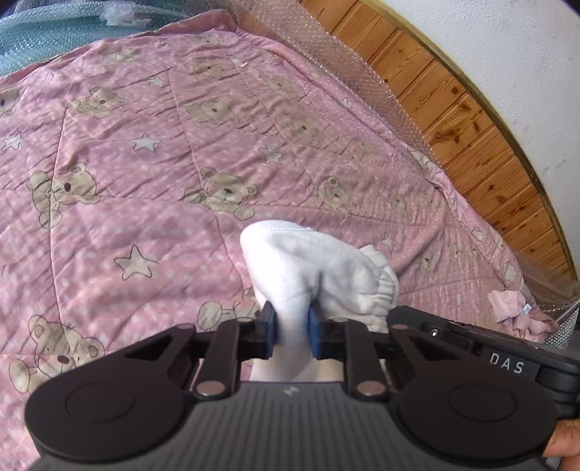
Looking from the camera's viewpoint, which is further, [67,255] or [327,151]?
[327,151]

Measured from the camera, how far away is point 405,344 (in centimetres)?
7.8

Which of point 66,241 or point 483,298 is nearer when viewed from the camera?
point 66,241

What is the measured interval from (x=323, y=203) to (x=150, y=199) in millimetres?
170

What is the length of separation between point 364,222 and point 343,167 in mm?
85

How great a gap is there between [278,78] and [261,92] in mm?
87

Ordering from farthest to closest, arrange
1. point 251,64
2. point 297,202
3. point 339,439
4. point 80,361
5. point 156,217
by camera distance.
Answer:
point 251,64 → point 297,202 → point 156,217 → point 80,361 → point 339,439

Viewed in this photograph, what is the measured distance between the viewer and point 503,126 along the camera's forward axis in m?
0.399

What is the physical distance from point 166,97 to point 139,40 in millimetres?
184

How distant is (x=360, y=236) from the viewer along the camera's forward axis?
29.0 centimetres

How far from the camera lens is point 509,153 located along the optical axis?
16.85 inches

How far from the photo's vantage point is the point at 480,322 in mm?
366

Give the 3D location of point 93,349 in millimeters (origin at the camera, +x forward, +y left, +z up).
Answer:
(114, 112, -58)

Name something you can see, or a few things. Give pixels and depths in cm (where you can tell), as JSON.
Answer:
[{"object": "white garment", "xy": [312, 261]}, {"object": "pink quilt", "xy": [145, 163], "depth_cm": 19.2}, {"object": "dark bar marked DAS", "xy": [488, 351], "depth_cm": 10.8}]

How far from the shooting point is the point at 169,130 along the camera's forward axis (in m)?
0.224

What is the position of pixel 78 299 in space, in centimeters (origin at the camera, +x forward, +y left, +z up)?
(12.1, 12.6, -3.1)

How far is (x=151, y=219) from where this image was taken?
0.564 ft

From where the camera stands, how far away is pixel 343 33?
39.4cm
